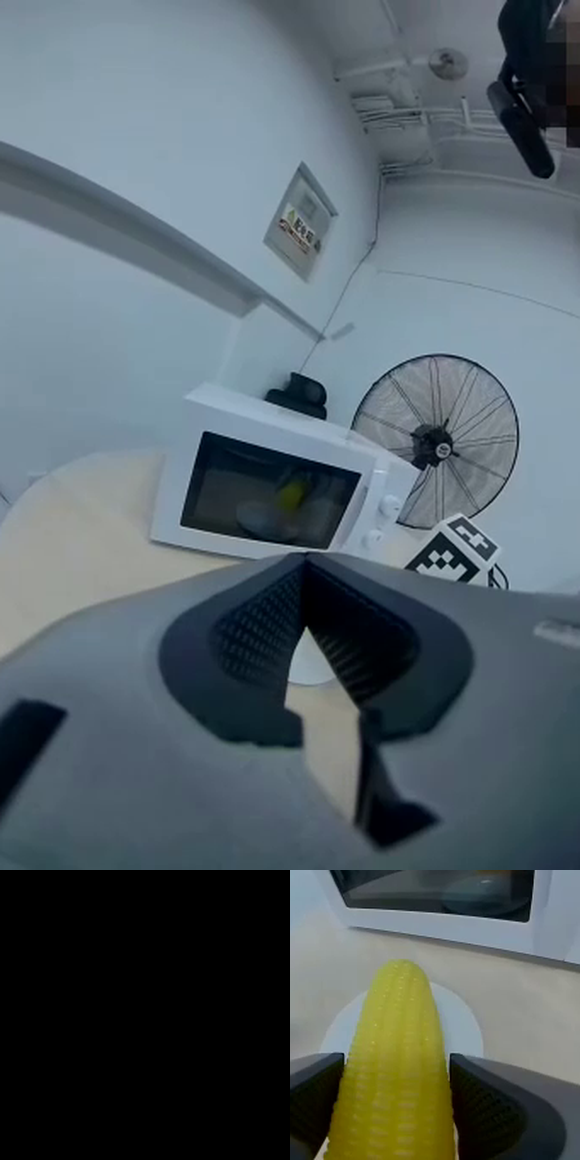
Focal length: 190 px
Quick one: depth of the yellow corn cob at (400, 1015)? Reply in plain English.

I'd estimate 3.8 inches.

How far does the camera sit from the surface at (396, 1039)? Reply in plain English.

About 3.4 inches from the camera.

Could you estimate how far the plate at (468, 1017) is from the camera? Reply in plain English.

The camera is 7.2 inches from the plate at (468, 1017).

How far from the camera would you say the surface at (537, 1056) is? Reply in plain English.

About 6.6 inches.

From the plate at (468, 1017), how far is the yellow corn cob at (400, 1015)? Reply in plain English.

They're about 3.9 inches apart.

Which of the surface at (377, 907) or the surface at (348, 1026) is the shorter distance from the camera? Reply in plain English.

The surface at (348, 1026), I think.

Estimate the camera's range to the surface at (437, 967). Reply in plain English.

9.4 inches from the camera.

